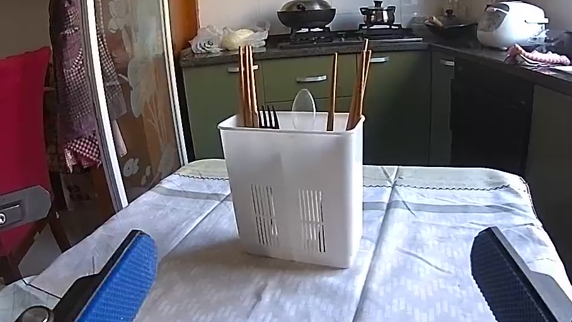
What's the z-distance of the white slotted bin from the camera? Answer in cm.
Relative to the camera, the white slotted bin sits at a depth of 38.0 cm.
How wide should I open the fingers to get around the white slotted bin? Answer in cm.
The white slotted bin is approximately 14.0 cm in width.
